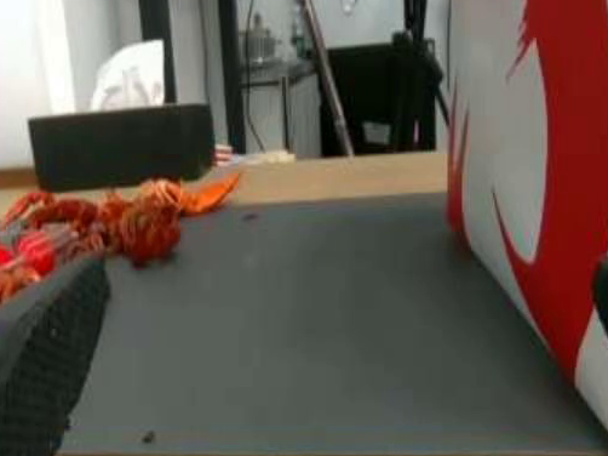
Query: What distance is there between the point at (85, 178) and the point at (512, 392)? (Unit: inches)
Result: 26.2 in
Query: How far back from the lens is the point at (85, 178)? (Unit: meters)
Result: 0.792 m
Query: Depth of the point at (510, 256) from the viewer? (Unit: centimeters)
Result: 30.3 cm
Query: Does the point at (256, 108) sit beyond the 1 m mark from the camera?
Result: yes
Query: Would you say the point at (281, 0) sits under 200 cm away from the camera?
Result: no
